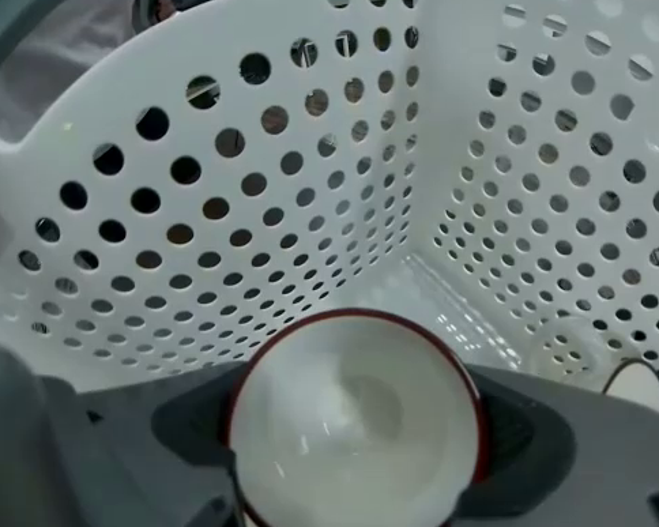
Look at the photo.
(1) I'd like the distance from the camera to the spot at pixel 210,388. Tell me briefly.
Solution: Approximately 6.7cm.
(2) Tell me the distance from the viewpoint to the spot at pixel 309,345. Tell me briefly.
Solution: It's about 8.7cm away.
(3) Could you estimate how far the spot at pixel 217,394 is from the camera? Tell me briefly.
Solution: It's about 6.8cm away.
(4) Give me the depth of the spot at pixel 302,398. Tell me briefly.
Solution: Close to 8.4cm.
